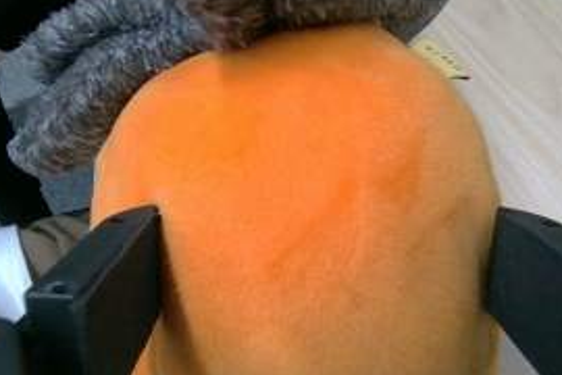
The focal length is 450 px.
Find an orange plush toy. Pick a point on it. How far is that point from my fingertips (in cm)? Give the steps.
Where the fingertips would meet: at (316, 224), depth ≈ 11.2 cm
Orange plush toy: at (298, 144), depth ≈ 8.9 cm
Forward = object depth - fingertip depth = 8.9 - 11.2 = -2.3 cm
Right of the fingertips ≈ -0.5 cm
Down from the fingertips ≈ -1.7 cm
Total distance = √(forward² + right² + down²) = √((-2.3)² + (-0.5)² + (-1.7)²) = 2.9 cm
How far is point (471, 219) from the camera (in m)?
0.09
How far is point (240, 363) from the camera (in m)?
0.08
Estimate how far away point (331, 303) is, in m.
0.08
